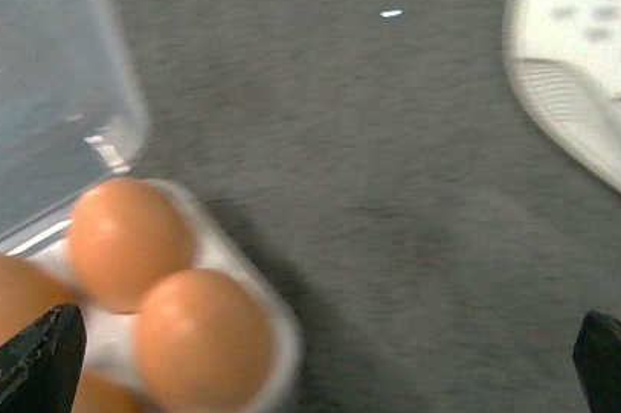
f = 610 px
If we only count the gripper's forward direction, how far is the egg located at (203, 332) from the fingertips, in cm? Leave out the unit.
5.1
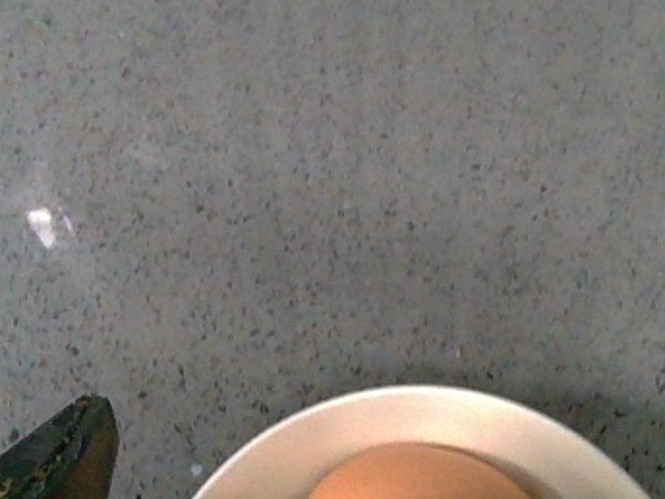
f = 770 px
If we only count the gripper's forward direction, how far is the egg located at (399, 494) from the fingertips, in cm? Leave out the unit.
4.2
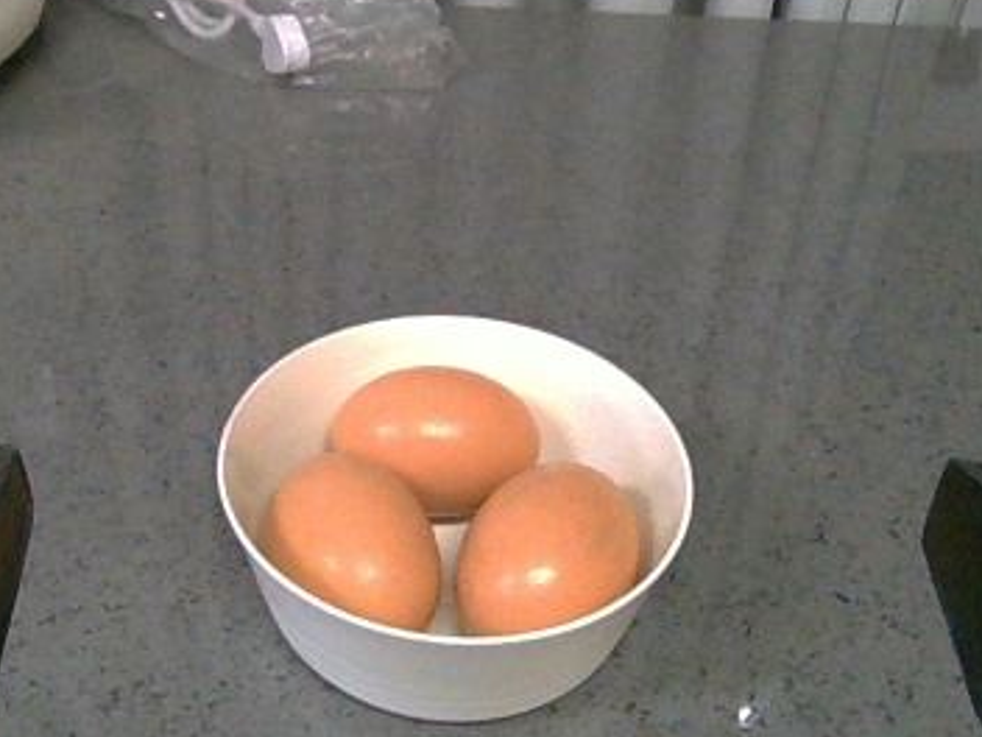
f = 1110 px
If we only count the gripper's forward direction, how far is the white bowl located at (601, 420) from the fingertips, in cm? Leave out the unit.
16.8
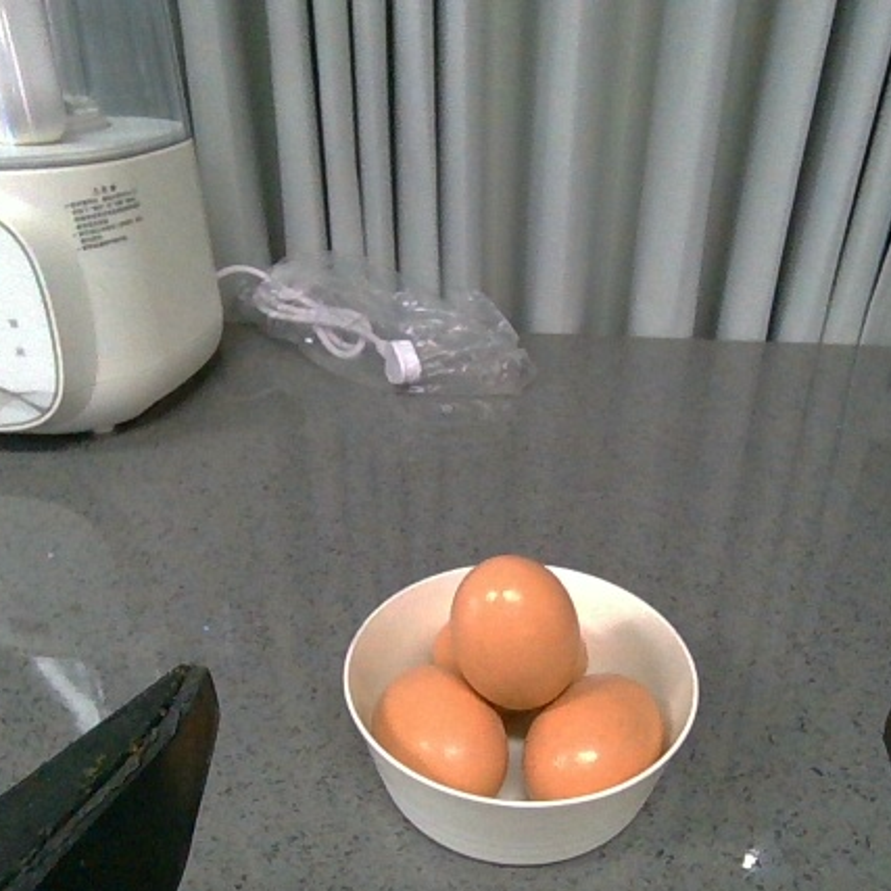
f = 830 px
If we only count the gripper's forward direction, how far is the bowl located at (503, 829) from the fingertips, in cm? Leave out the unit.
9.2
